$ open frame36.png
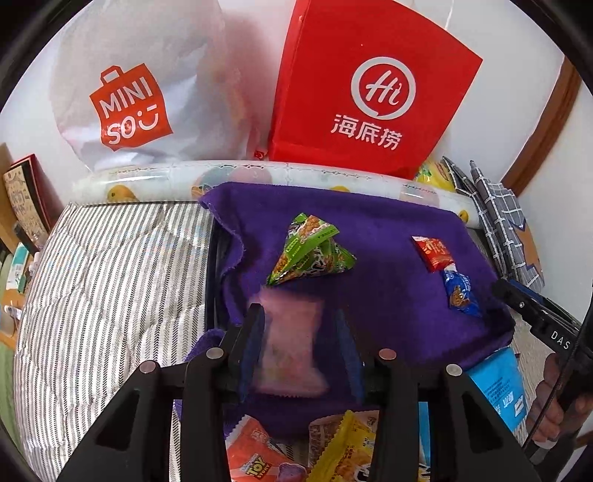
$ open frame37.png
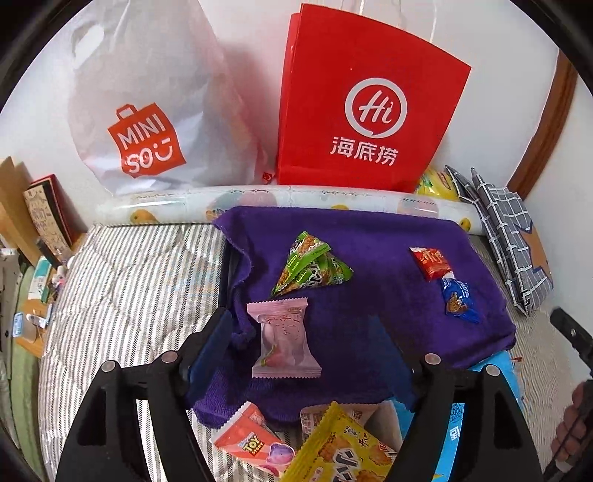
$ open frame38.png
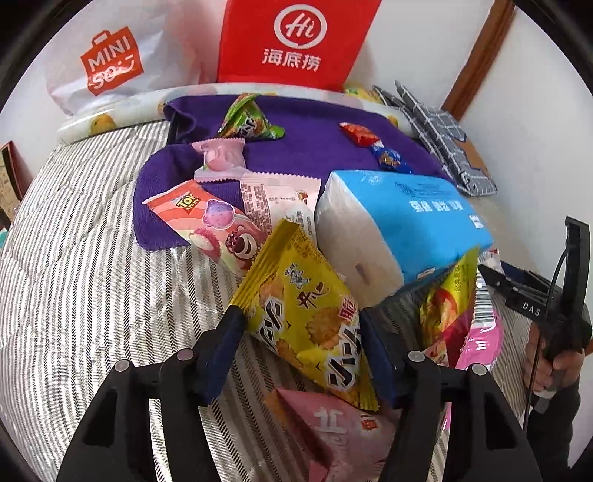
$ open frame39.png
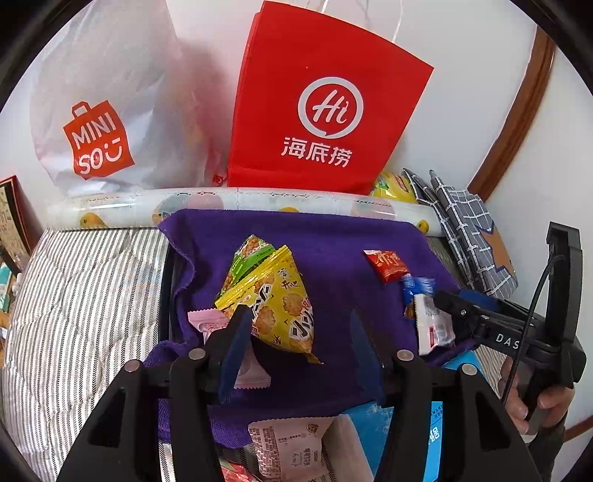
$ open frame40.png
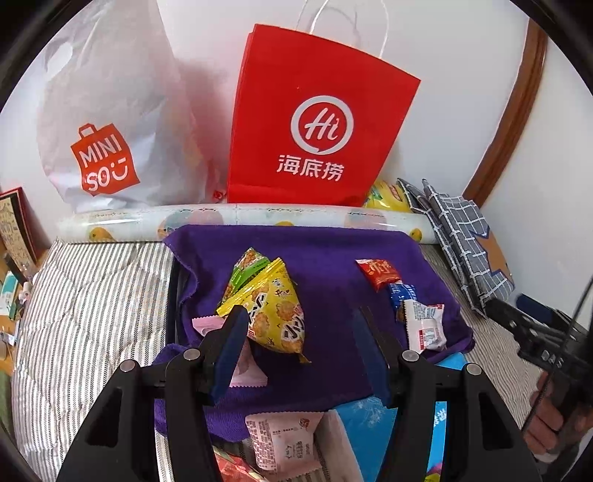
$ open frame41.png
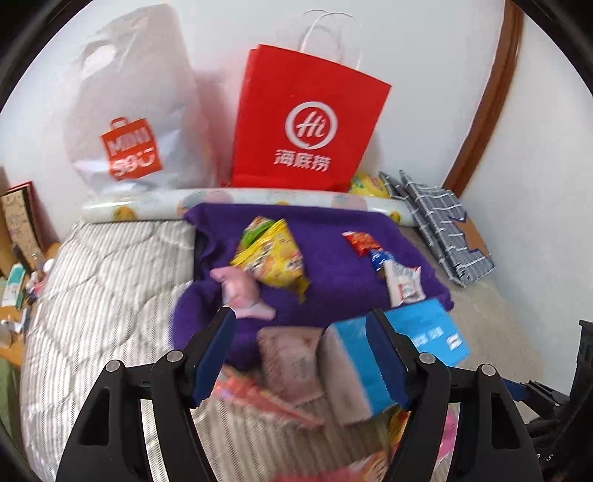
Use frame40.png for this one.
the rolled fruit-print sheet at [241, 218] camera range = 26.2 cm.
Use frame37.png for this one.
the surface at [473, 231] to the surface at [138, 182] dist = 53.8 cm.
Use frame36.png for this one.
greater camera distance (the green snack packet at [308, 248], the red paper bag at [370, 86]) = The red paper bag.
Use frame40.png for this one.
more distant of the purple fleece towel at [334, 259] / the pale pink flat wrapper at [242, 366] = The purple fleece towel.
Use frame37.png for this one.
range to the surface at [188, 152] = 21.4 cm.
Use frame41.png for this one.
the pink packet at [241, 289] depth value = 21.5 cm.
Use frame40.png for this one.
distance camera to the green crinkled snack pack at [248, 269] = 19.4 cm.
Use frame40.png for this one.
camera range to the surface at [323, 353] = 20.5 cm.
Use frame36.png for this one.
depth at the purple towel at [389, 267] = 22.9 cm.
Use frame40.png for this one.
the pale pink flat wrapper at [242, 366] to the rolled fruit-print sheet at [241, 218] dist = 16.5 cm.
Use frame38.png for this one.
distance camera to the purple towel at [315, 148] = 25.1 cm.
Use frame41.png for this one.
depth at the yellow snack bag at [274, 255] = 21.7 cm.
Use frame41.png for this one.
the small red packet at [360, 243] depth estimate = 33.8 cm.
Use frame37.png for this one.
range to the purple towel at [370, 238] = 28.0 cm.
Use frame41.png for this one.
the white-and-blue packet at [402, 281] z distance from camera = 28.7 cm.
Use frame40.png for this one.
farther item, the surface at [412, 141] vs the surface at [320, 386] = The surface at [412, 141].
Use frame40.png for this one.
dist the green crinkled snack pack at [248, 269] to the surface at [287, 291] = 4.1 cm.
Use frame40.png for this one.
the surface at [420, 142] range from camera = 42.3 cm.
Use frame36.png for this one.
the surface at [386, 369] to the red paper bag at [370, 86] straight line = 26.8 cm.
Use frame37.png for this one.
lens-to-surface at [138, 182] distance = 22.4 cm.
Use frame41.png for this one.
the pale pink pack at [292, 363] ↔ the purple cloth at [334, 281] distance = 14.1 cm.
